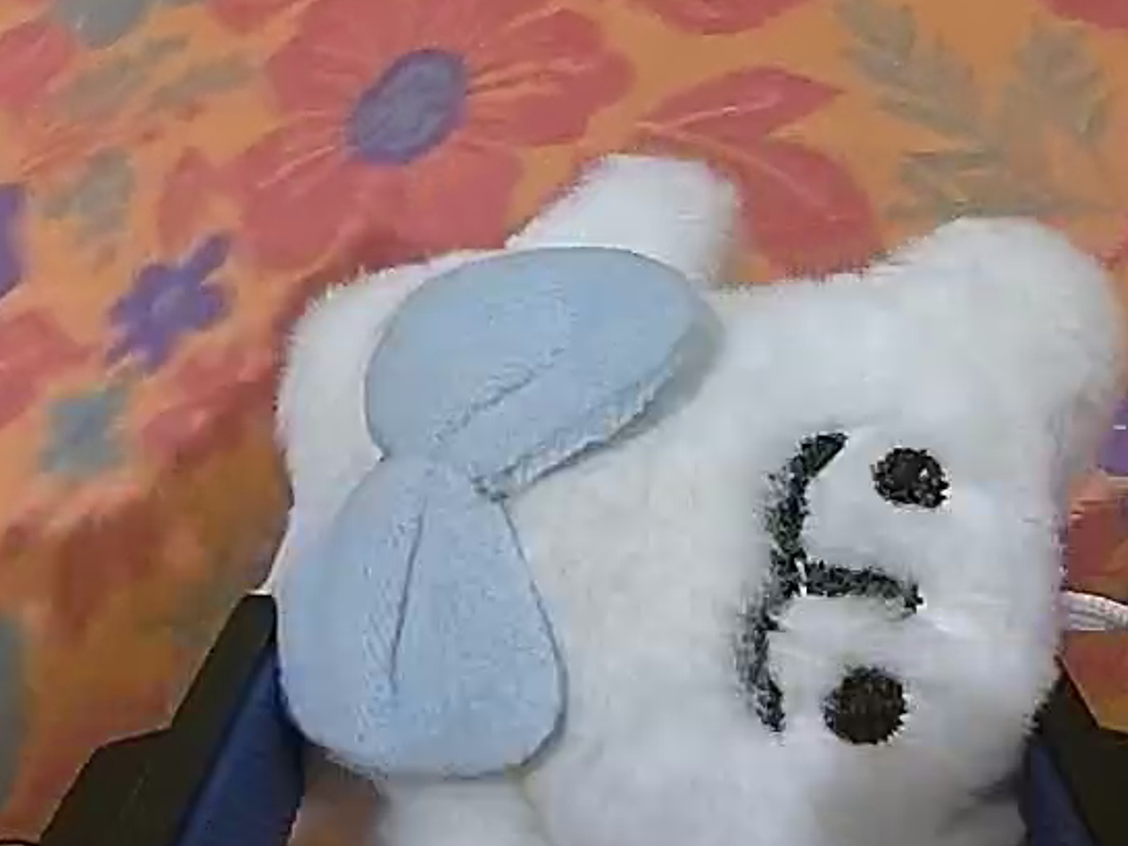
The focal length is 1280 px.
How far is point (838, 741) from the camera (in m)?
0.089
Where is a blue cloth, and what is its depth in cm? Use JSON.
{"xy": [504, 372], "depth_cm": 10.7}
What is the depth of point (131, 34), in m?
0.313
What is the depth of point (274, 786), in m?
0.098
